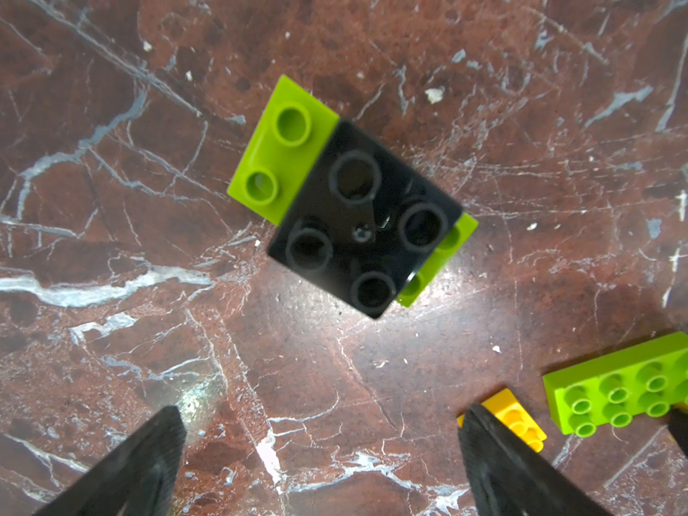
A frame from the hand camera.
1. How do the spot at column 297, row 132 and the spot at column 198, row 78 compare, which is closer to the camera? Tell me briefly.
The nearer one is the spot at column 297, row 132.
2. From this vantage point, how far off is the spot at column 235, row 414 in cm? Roughly is fine. Tell me briefly.
That's 16 cm.
3. How far from the camera would you say the spot at column 97, row 213 is in cm? Roughly is fine. Tell me briefly.
The camera is 11 cm from the spot at column 97, row 213.
4. please estimate depth for the spot at column 93, row 174
Use cm. Roughly is fine. Tell me briefly.
11 cm, roughly.
